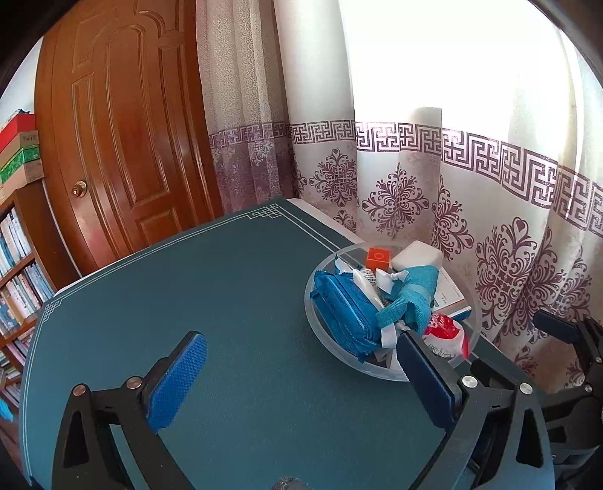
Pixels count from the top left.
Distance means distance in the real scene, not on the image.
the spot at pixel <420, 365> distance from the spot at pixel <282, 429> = 16.3 centimeters
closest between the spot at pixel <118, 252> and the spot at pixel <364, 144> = the spot at pixel <364, 144>
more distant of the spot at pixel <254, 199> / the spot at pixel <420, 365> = the spot at pixel <254, 199>
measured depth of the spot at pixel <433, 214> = 36.2 centimeters
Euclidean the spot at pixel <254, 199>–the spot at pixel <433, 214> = 45.5 centimeters
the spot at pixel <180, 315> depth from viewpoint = 30.1 centimeters
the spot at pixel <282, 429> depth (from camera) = 17.7 centimeters
